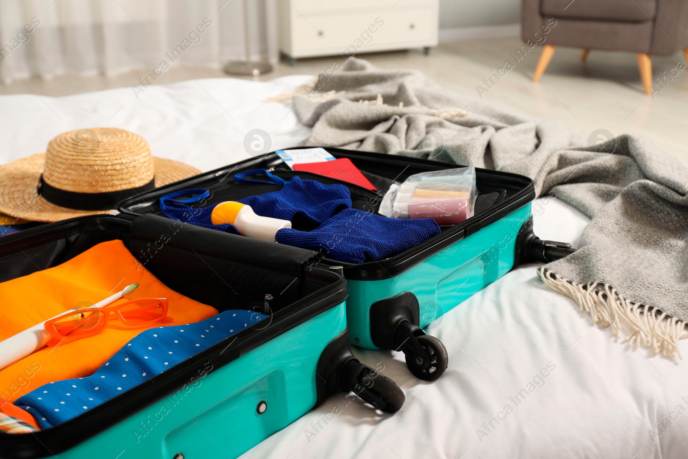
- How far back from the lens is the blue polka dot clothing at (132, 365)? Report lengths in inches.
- The blue polka dot clothing at (132, 365) sits 37.3 in from the camera.
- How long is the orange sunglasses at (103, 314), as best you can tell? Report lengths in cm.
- The longest visible dimension of the orange sunglasses at (103, 314) is 13.2 cm.
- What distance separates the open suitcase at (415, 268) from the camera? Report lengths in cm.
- The estimated depth of the open suitcase at (415, 268) from the camera is 106.7 cm.
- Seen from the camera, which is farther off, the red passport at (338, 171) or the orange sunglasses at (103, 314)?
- Of the red passport at (338, 171) and the orange sunglasses at (103, 314), the one farther from the camera is the red passport.
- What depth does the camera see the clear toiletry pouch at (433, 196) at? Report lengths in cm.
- The distance between the lens and the clear toiletry pouch at (433, 196) is 119.9 cm.
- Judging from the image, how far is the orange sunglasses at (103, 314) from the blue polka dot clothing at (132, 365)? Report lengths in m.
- The distance separating the orange sunglasses at (103, 314) and the blue polka dot clothing at (132, 365) is roughly 0.091 m.
